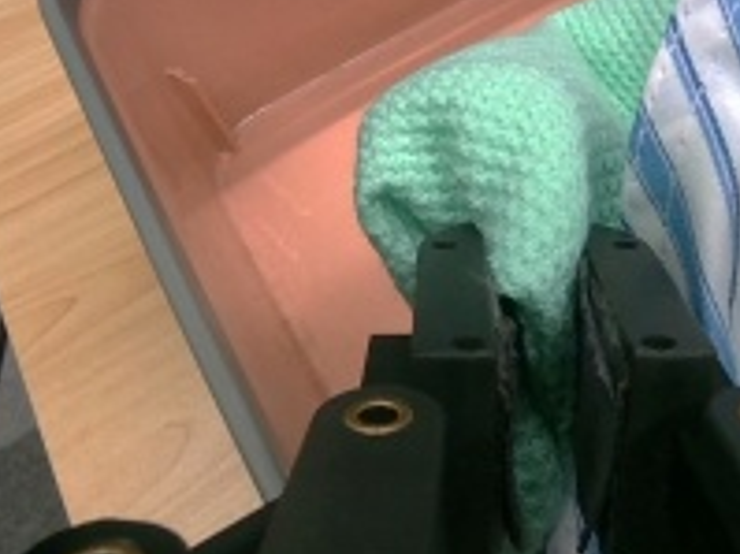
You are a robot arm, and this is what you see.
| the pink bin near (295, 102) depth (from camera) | 29.2 centimeters |
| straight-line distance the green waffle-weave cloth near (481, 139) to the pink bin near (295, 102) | 20.3 centimeters |
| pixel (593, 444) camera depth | 8.5 centimeters |
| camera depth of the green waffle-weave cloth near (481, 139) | 9.8 centimeters |
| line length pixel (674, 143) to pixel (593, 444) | 4.6 centimeters |
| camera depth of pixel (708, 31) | 10.5 centimeters |
